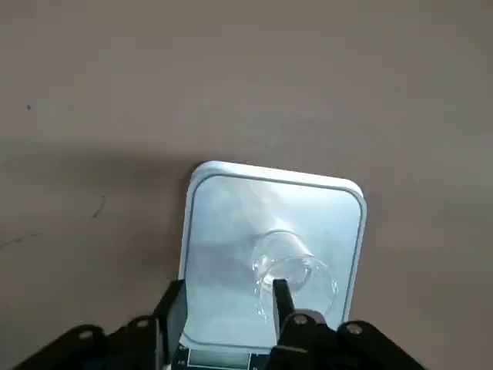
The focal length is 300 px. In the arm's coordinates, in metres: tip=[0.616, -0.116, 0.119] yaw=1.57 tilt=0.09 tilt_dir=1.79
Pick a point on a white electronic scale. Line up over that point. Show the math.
White electronic scale: pixel (202, 253)
Spot straight below the gripper: (227, 247)
Gap right in the image ~ -0.020 m
Gap up in the image ~ -0.005 m
Image right, in the arm's axes = (cos(yaw), sin(yaw)) = (cos(1.57), sin(1.57)) = (0.001, 1.000)
Image up, in the arm's axes = (-sin(yaw), cos(yaw)) = (-1.000, 0.001)
Move = gap right * image right + gap up * image up = -0.020 * (0.001, 1.000) + (-0.005) * (-1.000, 0.001) = (0.005, -0.020) m
New position = tip + move = (0.616, -0.116) + (0.005, -0.020) = (0.621, -0.136) m
Distance to move = sqrt(0.005**2 + (-0.020)**2) = 0.021 m
Lined up already (within 0.02 m)? 0.021 >= 0.02, so no
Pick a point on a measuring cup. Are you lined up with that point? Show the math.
Measuring cup: pixel (296, 270)
Spot straight below the gripper: (227, 247)
Gap right in the image ~ 0.047 m
Gap up in the image ~ -0.009 m
Image right, in the arm's axes = (cos(yaw), sin(yaw)) = (cos(1.57), sin(1.57)) = (0.001, 1.000)
Image up, in the arm's axes = (-sin(yaw), cos(yaw)) = (-1.000, 0.001)
Move = gap right * image right + gap up * image up = 0.047 * (0.001, 1.000) + (-0.009) * (-1.000, 0.001) = (0.009, 0.047) m
New position = tip + move = (0.616, -0.116) + (0.009, 0.047) = (0.625, -0.069) m
Distance to move = sqrt(0.009**2 + 0.047**2) = 0.048 m
Lined up (within 0.02 m)? 0.048 >= 0.02, so no
